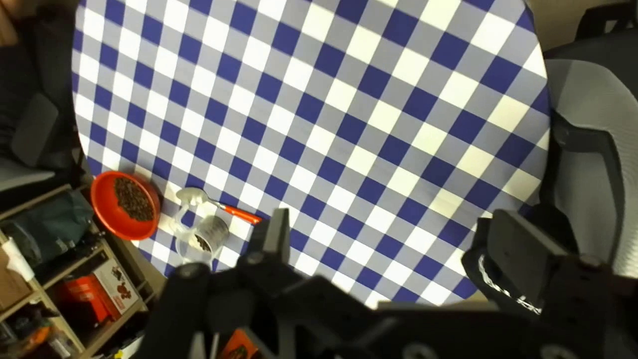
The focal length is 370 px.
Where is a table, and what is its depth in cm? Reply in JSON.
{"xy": [359, 145], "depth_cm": 65.7}
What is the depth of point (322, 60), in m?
0.620
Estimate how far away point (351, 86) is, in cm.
62.1
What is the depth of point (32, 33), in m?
1.093
